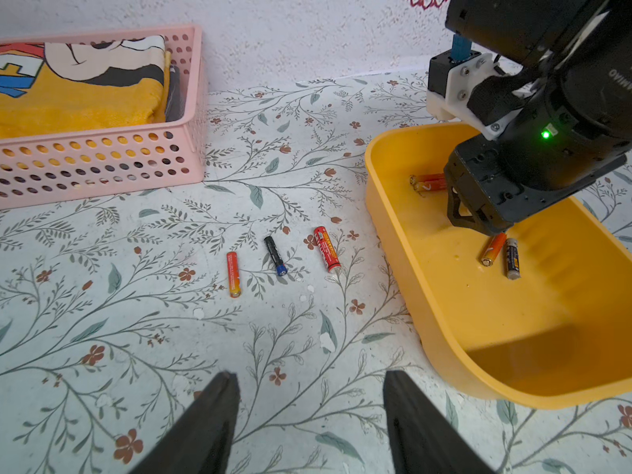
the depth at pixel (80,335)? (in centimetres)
22.9
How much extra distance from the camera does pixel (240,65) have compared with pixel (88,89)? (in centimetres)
13.8
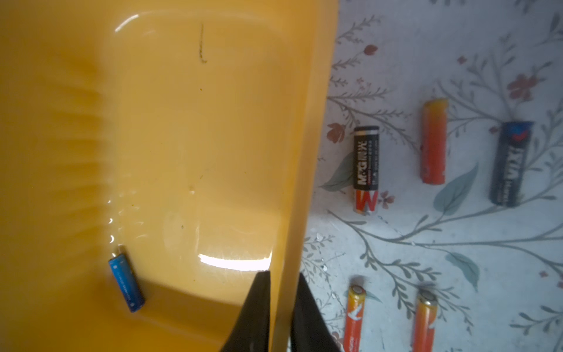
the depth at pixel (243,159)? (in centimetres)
13.4
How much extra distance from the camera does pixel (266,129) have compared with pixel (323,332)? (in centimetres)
6.9
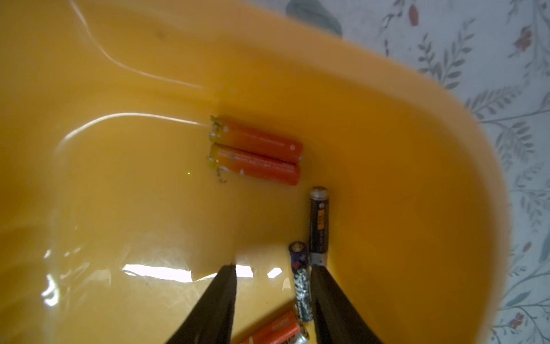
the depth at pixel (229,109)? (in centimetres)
9.1
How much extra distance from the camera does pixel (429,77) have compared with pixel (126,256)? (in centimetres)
2.1
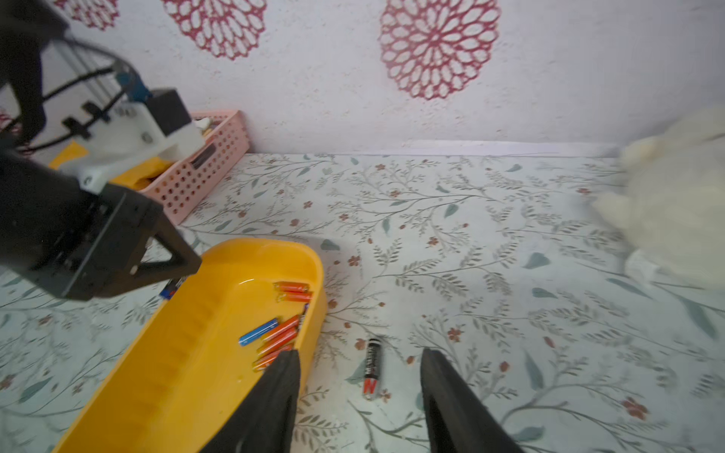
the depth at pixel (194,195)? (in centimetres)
46.8
